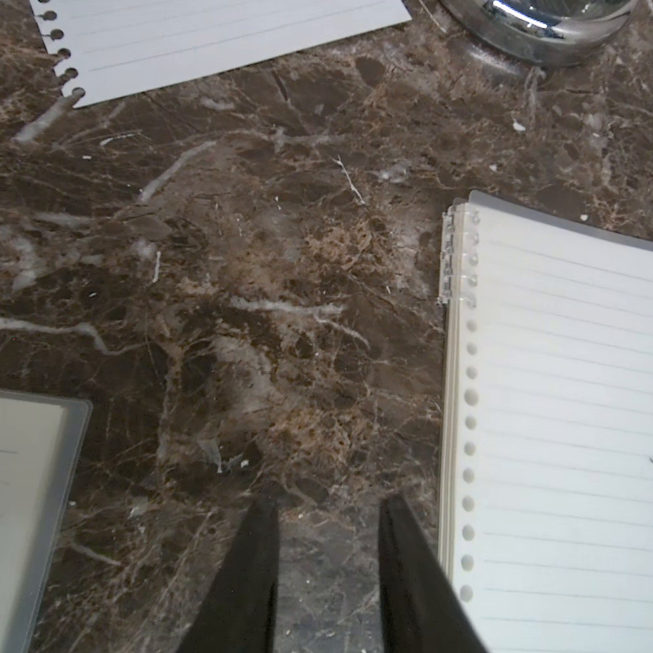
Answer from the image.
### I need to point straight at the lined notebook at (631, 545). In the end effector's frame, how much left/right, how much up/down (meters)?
0.130 m right; 0.094 m down.

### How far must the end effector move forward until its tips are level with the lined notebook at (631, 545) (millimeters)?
56 mm.

